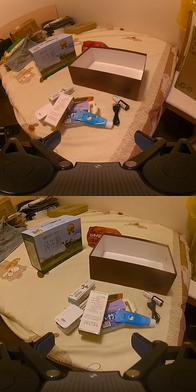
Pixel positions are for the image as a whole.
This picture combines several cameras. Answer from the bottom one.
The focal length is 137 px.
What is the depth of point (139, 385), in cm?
5.1
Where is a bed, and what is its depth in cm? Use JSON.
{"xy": [23, 298], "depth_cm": 52.3}
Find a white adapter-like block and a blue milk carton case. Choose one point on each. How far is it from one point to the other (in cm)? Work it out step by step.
White adapter-like block: at (68, 319), depth ≈ 40.7 cm
Blue milk carton case: at (53, 243), depth ≈ 55.6 cm
Difference across the image ≈ 33.0 cm
Depth difference = 55.6 - 40.7 = 14.9 cm
Total distance = √(difference across the image² + depth difference²) = √(33.0² + 14.9²) = 36.2 cm
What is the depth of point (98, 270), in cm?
53.1
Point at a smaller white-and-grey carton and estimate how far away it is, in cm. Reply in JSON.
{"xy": [81, 292], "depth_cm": 47.8}
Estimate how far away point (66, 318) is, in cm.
41.0
